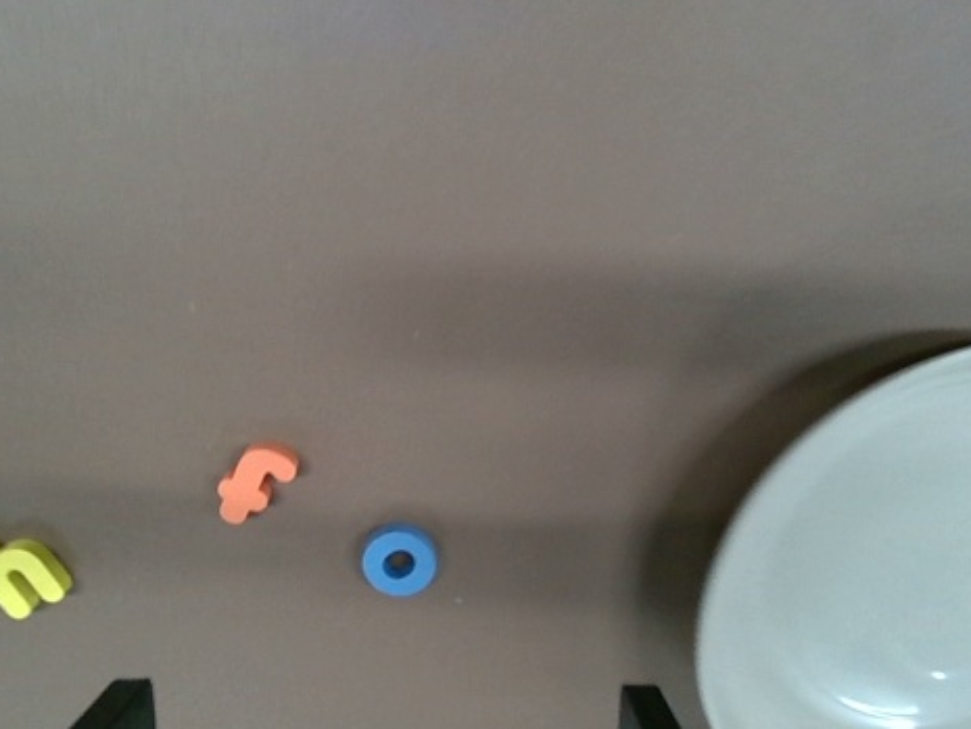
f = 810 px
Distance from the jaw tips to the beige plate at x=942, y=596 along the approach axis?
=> About 121 mm.
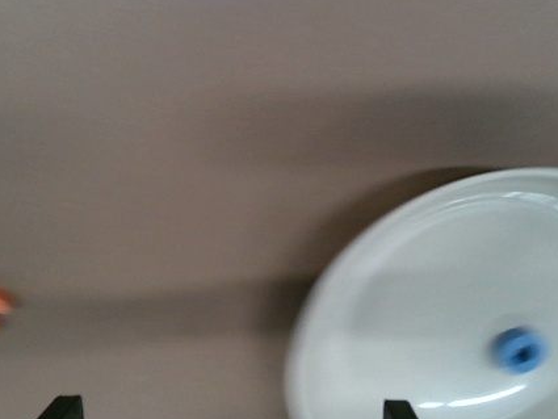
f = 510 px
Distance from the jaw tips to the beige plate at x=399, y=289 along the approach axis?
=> About 87 mm.
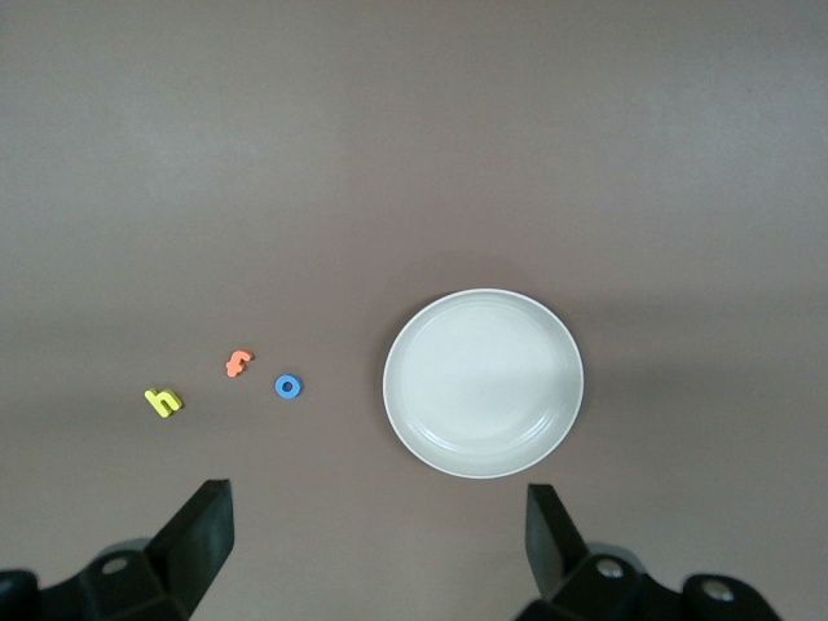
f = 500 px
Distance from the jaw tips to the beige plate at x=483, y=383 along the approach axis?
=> About 346 mm.
